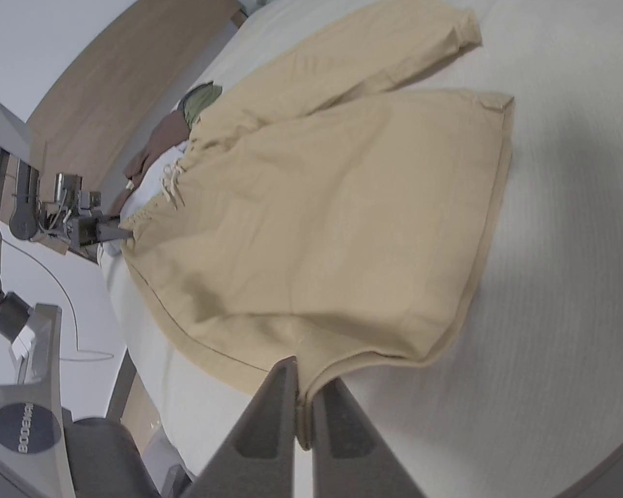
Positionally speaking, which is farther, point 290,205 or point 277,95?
point 277,95

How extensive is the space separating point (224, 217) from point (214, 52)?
1265 millimetres

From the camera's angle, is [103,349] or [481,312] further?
[103,349]

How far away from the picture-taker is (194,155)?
0.355m

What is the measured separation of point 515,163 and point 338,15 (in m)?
0.430

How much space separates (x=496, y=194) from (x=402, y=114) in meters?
0.078

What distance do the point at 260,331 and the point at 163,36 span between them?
4.401 feet

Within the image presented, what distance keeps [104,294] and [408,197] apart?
1.197m

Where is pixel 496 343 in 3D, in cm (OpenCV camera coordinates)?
(8.0, 4.2, 9.1)

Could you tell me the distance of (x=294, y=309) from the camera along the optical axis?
0.490ft

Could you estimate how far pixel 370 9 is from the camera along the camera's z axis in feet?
0.848

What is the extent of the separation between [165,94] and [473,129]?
121.0cm

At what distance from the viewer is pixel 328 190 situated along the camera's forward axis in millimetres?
165

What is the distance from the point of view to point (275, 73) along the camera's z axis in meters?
0.314

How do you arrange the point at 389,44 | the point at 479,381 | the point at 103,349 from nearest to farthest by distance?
1. the point at 479,381
2. the point at 389,44
3. the point at 103,349

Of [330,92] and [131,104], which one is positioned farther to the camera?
[131,104]

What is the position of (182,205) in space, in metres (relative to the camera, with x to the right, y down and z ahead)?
(-0.176, -0.058, 0.316)

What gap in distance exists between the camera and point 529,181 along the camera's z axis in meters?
0.100

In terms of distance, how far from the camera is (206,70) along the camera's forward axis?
33.29 inches

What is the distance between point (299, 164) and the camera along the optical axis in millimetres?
191

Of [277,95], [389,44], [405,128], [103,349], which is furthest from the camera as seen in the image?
[103,349]

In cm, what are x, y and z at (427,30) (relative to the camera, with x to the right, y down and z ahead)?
(10.1, -18.1, 15.5)

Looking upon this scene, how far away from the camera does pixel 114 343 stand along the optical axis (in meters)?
0.939
